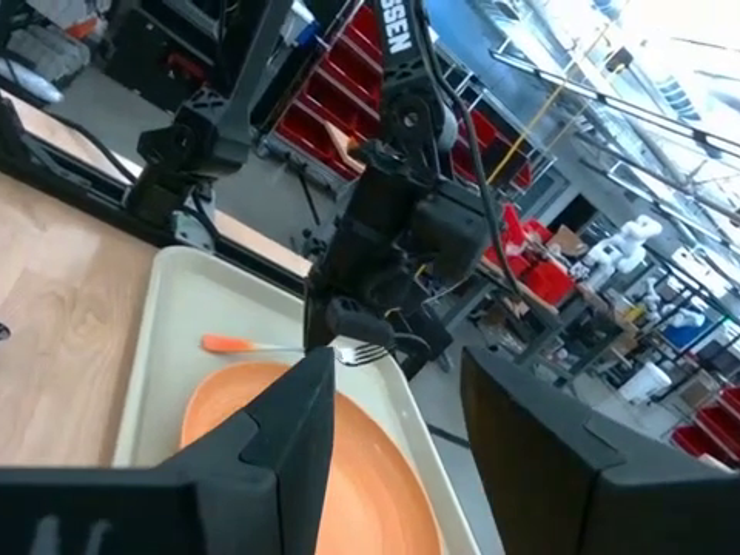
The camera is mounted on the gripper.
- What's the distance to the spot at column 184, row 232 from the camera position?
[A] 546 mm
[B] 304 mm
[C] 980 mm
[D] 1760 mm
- [A] 546 mm
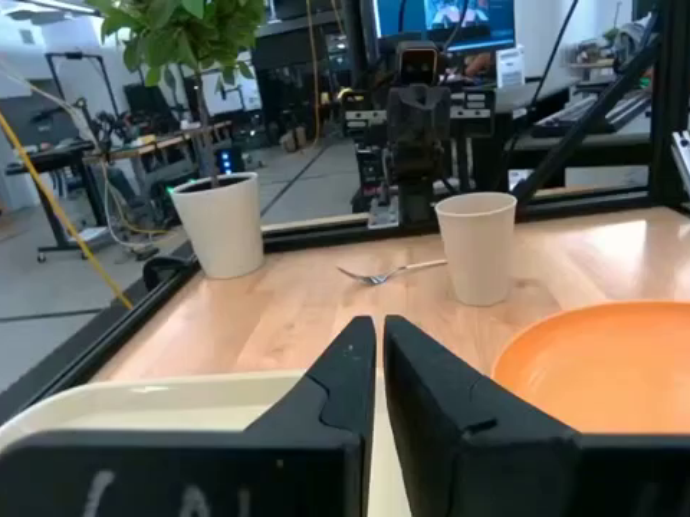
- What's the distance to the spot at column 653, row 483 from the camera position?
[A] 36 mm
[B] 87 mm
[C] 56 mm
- [A] 36 mm
